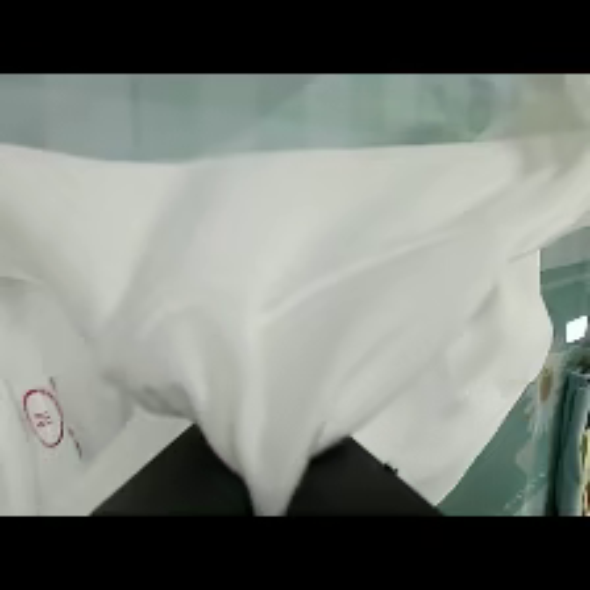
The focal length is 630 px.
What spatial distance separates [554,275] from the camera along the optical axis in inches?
26.88

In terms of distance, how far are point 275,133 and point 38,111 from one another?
0.14m

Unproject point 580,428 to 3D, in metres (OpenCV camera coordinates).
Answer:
(0.369, 0.148, 0.762)

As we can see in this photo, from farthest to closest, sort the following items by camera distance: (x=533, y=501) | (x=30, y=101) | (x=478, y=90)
(x=533, y=501)
(x=478, y=90)
(x=30, y=101)

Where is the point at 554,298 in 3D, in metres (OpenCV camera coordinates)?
(0.306, -0.007, 0.691)

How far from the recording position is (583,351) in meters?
0.78

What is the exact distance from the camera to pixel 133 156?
281mm

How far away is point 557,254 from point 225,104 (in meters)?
0.49

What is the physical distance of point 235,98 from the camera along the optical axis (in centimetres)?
32.3

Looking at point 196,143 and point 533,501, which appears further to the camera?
point 533,501

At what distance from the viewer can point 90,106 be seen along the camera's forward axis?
26.4cm

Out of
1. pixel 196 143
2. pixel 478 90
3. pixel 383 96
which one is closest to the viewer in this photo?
pixel 196 143

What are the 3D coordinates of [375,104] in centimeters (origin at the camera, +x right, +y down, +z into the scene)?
(6.6, -13.2, 41.4)

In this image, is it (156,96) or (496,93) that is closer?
(156,96)

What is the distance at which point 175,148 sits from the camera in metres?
0.30

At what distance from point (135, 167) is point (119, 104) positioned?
0.03 meters

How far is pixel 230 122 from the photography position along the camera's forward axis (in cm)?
32.2

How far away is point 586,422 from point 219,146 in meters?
0.64

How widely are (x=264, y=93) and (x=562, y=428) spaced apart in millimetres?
604

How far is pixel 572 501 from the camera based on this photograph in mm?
768

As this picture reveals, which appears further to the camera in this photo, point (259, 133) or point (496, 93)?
point (496, 93)

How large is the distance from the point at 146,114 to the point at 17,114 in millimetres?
60

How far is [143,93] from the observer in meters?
0.28
